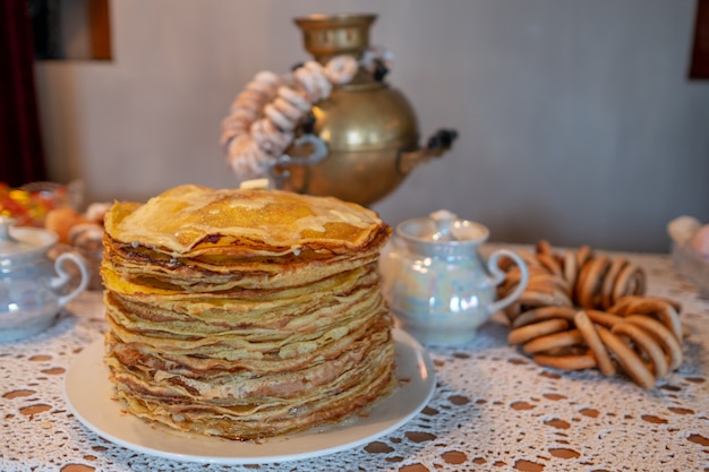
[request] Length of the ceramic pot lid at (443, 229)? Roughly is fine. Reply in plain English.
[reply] The longest visible dimension of the ceramic pot lid at (443, 229) is 9 cm.
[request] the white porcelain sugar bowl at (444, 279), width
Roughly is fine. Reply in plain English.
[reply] The width of the white porcelain sugar bowl at (444, 279) is 12 cm.
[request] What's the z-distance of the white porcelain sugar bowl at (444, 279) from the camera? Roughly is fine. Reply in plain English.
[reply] From the viewpoint of this photo, the white porcelain sugar bowl at (444, 279) is 94 cm away.
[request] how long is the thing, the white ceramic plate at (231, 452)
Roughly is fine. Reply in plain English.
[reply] In real life, the white ceramic plate at (231, 452) is about 26 cm long.
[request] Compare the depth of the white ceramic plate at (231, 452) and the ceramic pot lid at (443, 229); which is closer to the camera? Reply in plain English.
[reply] Depth-wise, of the white ceramic plate at (231, 452) and the ceramic pot lid at (443, 229), the nearer is the white ceramic plate.
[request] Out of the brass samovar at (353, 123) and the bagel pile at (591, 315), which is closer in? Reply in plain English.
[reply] Of the two, the brass samovar at (353, 123) and the bagel pile at (591, 315), the one nearest the camera is the bagel pile.
